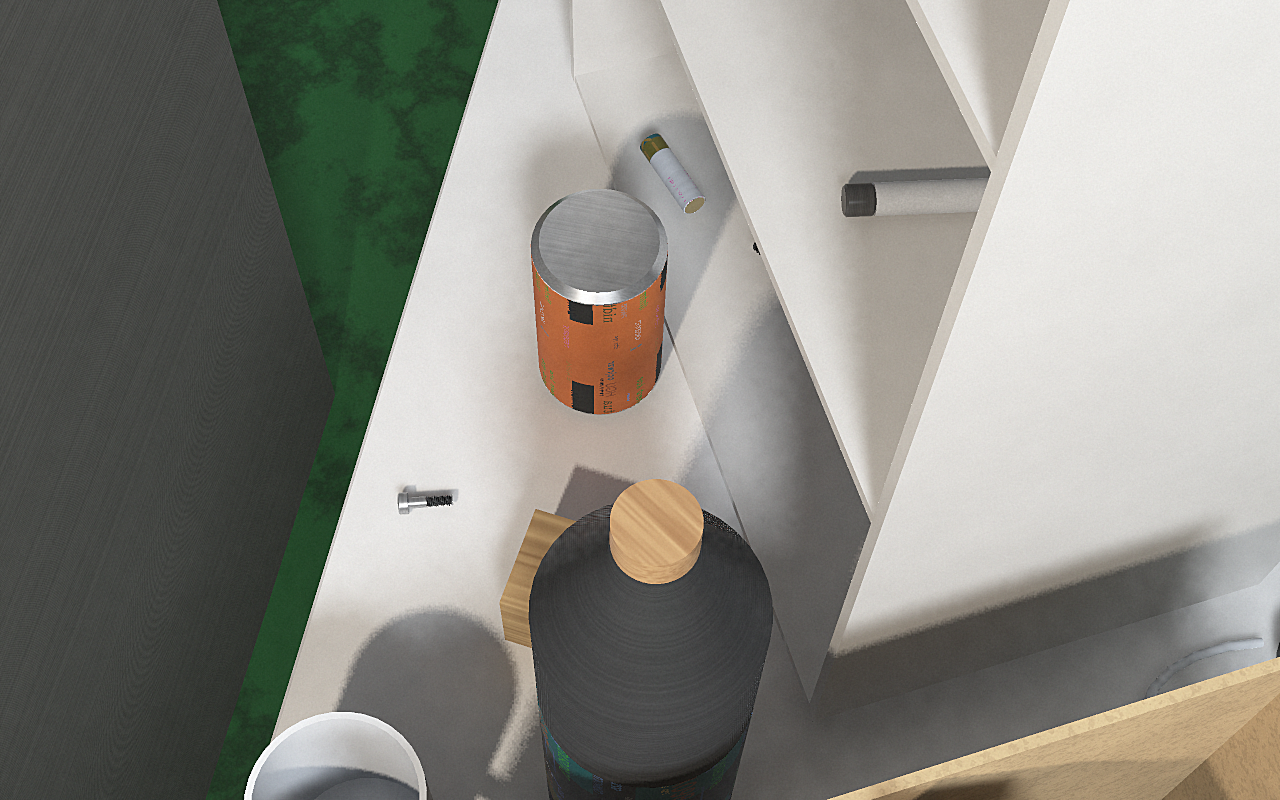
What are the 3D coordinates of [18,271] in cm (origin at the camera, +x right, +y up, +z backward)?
(-39.6, 8.2, -109.1)

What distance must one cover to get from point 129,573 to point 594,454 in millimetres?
635

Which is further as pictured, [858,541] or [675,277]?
[675,277]

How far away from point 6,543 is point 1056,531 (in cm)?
74.9

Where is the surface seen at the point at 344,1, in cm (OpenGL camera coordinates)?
(-38.0, 51.3, -220.3)

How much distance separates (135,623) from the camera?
4.676 ft

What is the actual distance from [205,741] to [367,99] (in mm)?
844

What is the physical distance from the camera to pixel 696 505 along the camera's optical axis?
548 millimetres

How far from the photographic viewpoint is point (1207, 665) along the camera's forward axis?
853mm

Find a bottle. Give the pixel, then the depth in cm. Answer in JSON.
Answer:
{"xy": [648, 649], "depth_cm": 57.4}

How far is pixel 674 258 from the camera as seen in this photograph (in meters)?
0.951

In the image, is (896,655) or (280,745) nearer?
(280,745)

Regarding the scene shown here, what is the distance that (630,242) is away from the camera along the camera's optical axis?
819mm

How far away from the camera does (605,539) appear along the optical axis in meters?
0.573

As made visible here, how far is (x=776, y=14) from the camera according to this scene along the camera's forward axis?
2.442ft

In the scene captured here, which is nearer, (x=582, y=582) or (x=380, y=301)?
(x=582, y=582)

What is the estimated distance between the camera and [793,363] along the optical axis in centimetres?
92.2

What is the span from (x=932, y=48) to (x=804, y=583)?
1.465 ft

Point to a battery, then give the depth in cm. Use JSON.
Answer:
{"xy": [672, 173], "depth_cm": 96.1}
